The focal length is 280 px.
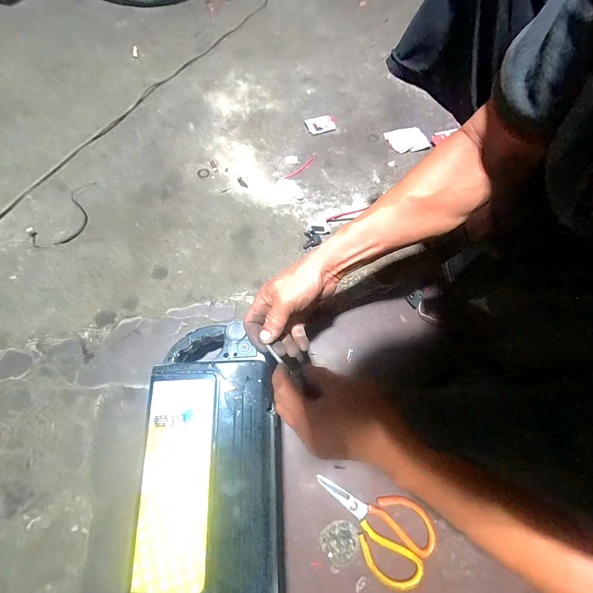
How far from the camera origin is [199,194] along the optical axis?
2.197 feet

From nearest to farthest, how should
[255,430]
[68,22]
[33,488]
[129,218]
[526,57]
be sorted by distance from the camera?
[526,57]
[255,430]
[33,488]
[129,218]
[68,22]

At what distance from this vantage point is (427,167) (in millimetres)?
299

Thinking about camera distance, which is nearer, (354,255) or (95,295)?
(354,255)

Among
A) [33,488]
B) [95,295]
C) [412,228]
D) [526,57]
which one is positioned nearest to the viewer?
[526,57]

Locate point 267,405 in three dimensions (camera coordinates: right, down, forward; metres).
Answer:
(-0.037, 0.140, 0.365)

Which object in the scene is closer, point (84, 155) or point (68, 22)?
point (84, 155)

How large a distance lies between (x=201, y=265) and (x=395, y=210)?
1.252ft

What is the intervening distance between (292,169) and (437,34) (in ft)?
1.440

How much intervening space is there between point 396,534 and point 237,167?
0.775 metres

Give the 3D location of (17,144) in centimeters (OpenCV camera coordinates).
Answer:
(-70.9, -38.6, 72.3)

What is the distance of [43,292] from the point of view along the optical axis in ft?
1.753

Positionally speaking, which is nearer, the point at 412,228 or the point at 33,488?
the point at 412,228

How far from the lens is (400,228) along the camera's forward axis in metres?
0.318

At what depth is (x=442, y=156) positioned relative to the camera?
29.2 cm

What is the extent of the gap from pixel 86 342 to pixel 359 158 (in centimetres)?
69.9

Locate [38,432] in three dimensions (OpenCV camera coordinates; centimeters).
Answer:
(-39.0, 20.6, 42.9)

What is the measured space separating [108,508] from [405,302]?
55.6 cm

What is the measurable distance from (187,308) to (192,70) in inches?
29.59

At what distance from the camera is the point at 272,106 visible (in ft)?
2.578

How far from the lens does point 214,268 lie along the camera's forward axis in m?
0.551

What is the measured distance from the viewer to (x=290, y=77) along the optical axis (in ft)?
2.719

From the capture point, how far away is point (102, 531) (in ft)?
1.288
